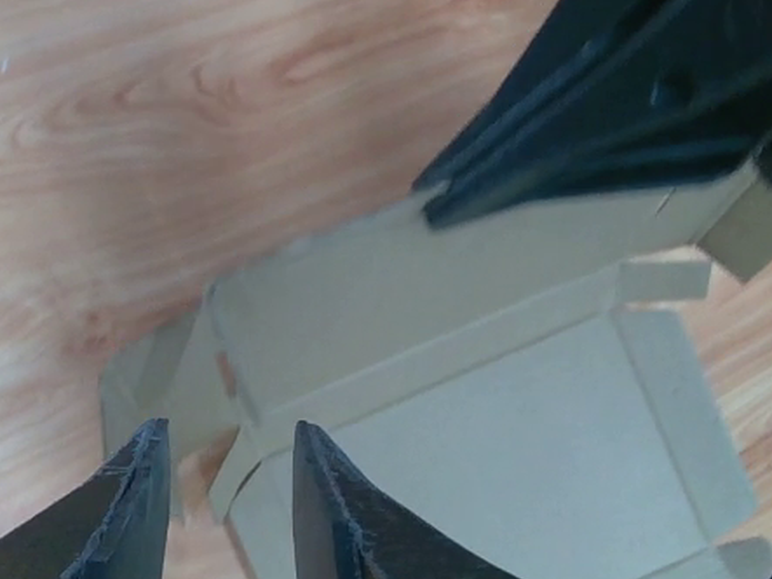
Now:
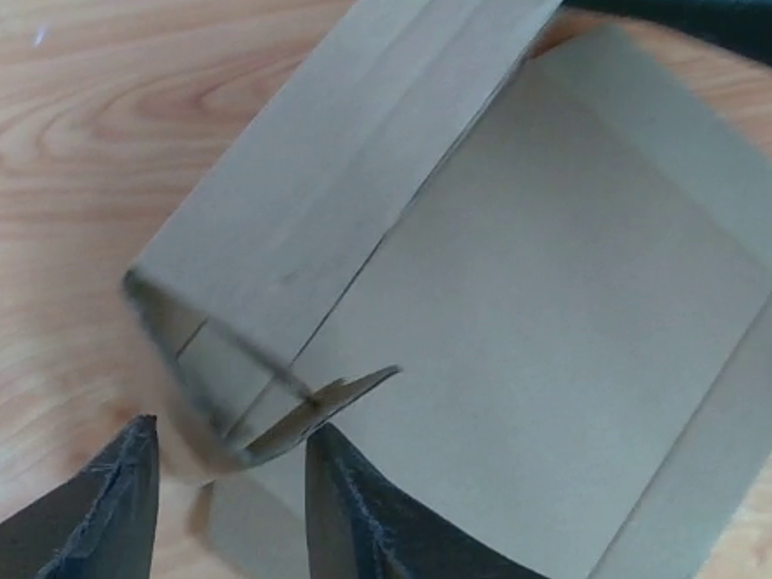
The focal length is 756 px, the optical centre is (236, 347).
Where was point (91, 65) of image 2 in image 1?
[42, 81]
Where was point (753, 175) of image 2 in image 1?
hidden
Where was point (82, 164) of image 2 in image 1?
[45, 151]
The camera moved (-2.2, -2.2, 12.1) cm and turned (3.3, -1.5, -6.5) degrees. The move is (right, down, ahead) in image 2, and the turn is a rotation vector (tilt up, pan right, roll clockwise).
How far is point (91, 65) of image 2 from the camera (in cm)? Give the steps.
Match in image 1: (42, 81)
Lens distortion: small
With the camera's turn undone = (42, 81) rotated by (-3.3, 1.5, 6.5) degrees = (94, 112)
Shift in y = 112 - 65 = 47 px
Pixels from centre = 112 - 347 = -235 px
Depth = (focal length * move down - pixels from centre * move ahead) / shift = (756 * (-2.2) - (-235) * 12.1) / 47 = (-1663.2 - (-2843.5)) / 47 = 1180.3 / 47 = 25.1 cm
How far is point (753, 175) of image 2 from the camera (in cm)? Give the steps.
Match in image 1: hidden, so can't triangulate
Depth by eye: about 30.1 cm
